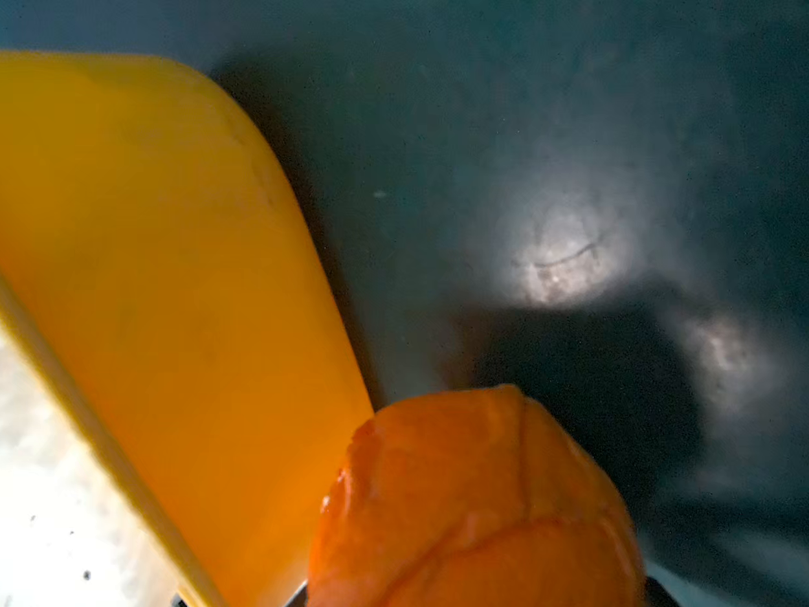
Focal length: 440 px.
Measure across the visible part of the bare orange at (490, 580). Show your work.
Real size ≈ 6.1 cm
Edges: (308, 580), (644, 580)
Size in pixels = 644 − 308 = 336 px
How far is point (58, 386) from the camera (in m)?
0.069
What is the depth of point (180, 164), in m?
0.088
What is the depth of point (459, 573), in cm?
7.2
